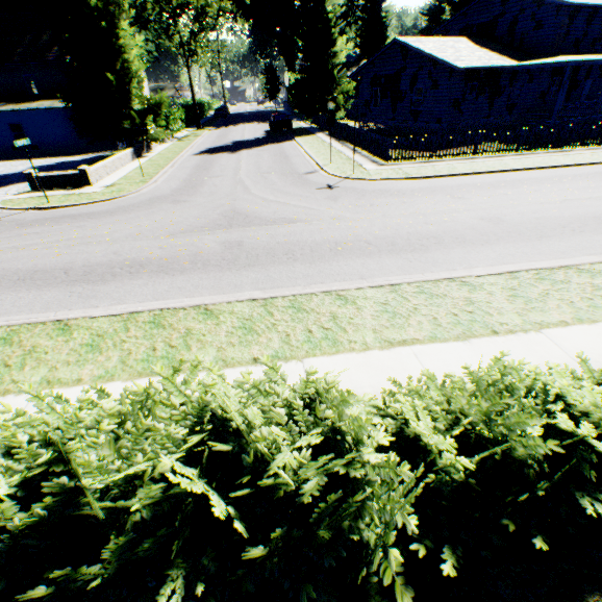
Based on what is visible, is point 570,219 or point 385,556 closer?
point 385,556

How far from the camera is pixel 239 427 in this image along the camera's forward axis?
3143 millimetres

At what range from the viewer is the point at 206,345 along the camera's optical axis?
569 centimetres

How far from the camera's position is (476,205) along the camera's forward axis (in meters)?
11.5

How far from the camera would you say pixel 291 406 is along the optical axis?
3383mm

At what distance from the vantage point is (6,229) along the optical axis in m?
11.7

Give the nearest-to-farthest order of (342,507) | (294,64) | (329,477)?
(342,507) → (329,477) → (294,64)

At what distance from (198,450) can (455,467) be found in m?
2.28

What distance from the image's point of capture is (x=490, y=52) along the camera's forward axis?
24.8 metres

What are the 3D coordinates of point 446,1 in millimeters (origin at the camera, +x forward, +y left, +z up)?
(43441, -19269, 39772)

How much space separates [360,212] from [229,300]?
21.3 feet

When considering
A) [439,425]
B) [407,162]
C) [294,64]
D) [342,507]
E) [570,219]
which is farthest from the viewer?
[294,64]

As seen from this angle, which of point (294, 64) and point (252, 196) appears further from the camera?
point (294, 64)

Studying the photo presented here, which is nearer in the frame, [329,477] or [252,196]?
[329,477]

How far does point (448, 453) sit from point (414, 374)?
194cm

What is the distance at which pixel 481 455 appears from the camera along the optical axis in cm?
303

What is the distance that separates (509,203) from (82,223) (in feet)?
49.4

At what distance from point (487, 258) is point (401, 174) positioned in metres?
8.81

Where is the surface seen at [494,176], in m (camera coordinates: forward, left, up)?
(14.81, -8.61, 5.56)

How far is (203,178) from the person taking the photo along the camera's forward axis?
17.2 metres

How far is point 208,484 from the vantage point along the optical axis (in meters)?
2.79

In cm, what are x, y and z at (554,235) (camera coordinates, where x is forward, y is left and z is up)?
(910, -690, 178)

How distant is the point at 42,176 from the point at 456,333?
771 inches
